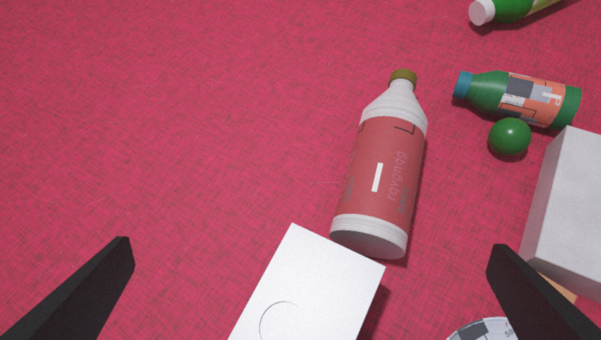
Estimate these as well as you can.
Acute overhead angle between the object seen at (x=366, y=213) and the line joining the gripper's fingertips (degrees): 75
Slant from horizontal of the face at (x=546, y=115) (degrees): 68
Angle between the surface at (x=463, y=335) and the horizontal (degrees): 29
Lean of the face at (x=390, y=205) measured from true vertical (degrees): 68
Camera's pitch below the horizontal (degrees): 61
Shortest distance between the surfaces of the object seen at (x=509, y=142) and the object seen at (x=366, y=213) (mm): 66
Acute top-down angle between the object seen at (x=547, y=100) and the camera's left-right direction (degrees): 23
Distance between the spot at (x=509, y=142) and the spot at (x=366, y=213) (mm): 176
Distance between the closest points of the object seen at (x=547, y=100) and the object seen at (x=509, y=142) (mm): 7
